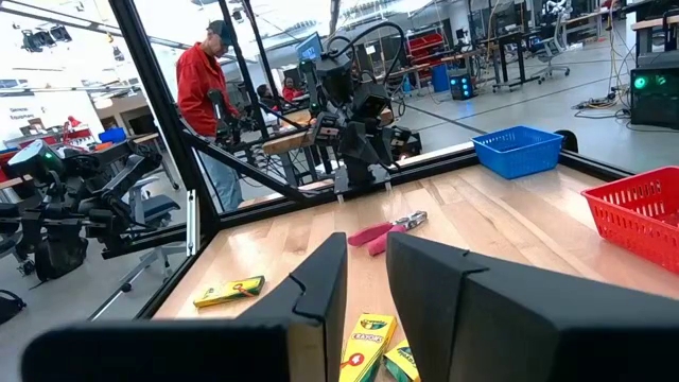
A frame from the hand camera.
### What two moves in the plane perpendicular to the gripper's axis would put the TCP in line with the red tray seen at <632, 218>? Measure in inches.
right by 11.4 inches; down by 3.7 inches

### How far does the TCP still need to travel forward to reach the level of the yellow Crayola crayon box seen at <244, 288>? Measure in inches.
12.4 inches

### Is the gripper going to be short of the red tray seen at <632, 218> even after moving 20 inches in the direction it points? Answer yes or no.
no

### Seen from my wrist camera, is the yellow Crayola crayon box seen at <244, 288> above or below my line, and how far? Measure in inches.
down by 9.7 inches

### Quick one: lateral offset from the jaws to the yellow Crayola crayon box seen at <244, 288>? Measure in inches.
left by 5.8 inches

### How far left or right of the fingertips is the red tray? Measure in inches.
right by 11.4 inches

